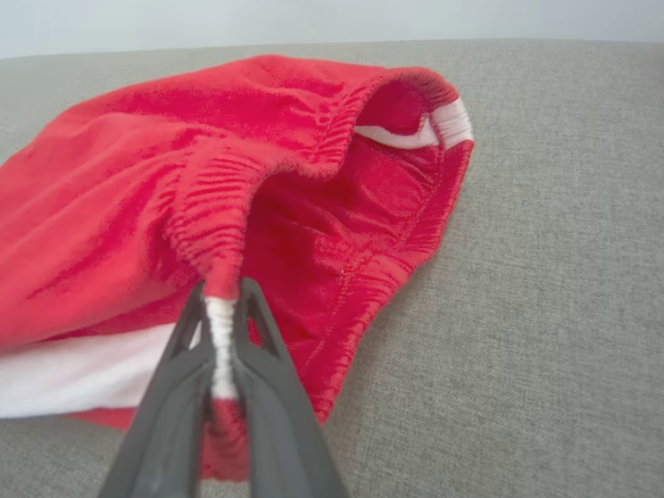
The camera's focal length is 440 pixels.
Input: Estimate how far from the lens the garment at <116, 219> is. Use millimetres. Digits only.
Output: 141
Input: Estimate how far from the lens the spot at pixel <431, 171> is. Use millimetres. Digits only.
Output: 225
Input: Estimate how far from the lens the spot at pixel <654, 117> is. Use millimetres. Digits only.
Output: 266
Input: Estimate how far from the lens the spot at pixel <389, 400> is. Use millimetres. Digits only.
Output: 155
